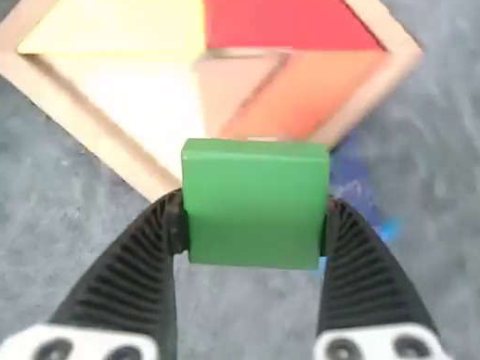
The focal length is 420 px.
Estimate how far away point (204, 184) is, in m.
0.115
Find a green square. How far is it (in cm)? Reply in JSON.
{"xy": [255, 195], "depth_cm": 11.4}
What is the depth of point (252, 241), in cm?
11.9
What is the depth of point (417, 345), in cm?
7.6
